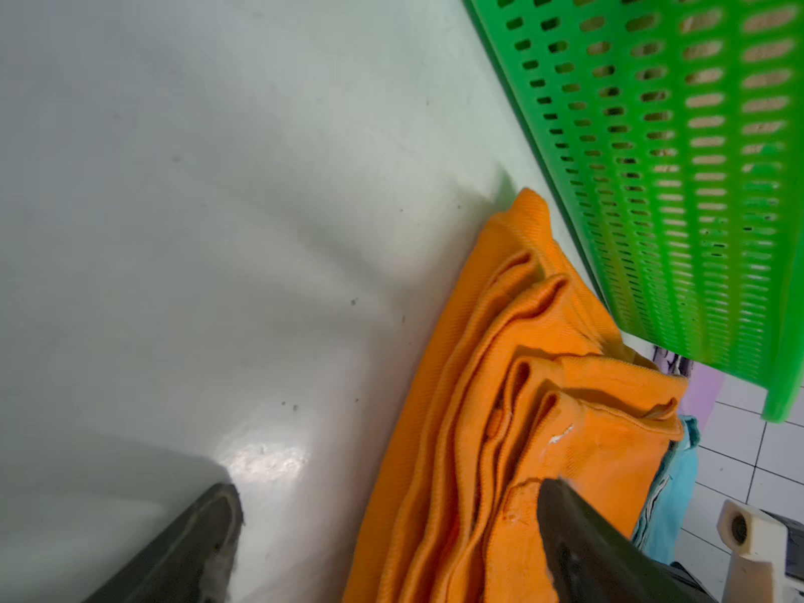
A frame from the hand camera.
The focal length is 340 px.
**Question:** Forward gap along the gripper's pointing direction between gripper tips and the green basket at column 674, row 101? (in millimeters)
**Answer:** About 58 mm.

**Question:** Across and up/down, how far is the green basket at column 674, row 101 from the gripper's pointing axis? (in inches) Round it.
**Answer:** 4 in to the right, 4 in up.

